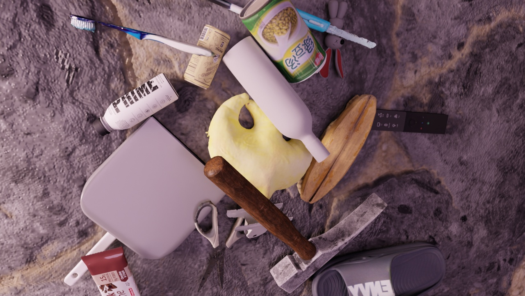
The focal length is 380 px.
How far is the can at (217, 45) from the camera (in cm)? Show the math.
Opposite edges: (218, 29), (194, 84)
True size across the line of sight ~ 8.3 cm
Apparent size = sqrt((218 - 194)**2 + (84 - 29)**2) = 60 px
Depth = focal length * true size / apparent size = 380 * 8.3 / 60 = 52.6 cm
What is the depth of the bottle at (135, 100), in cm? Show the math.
Opposite edges: (95, 130), (171, 83)
True size across the line of sight ~ 11.9 cm
Apparent size = sqrt((171 - 95)**2 + (130 - 83)**2) = 89 px
Depth = focal length * true size / apparent size = 380 * 11.9 / 89 = 50.8 cm
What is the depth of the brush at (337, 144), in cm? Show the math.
Opposite edges: (370, 95), (306, 201)
True size across the line of sight ~ 19.7 cm
Apparent size = sqrt((370 - 306)**2 + (201 - 95)**2) = 124 px
Depth = focal length * true size / apparent size = 380 * 19.7 / 124 = 60.4 cm
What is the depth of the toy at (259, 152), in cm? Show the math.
Opposite edges: (216, 111), (296, 182)
True size across the line of sight ~ 15.9 cm
Apparent size = sqrt((296 - 216)**2 + (182 - 111)**2) = 107 px
Depth = focal length * true size / apparent size = 380 * 15.9 / 107 = 56.5 cm
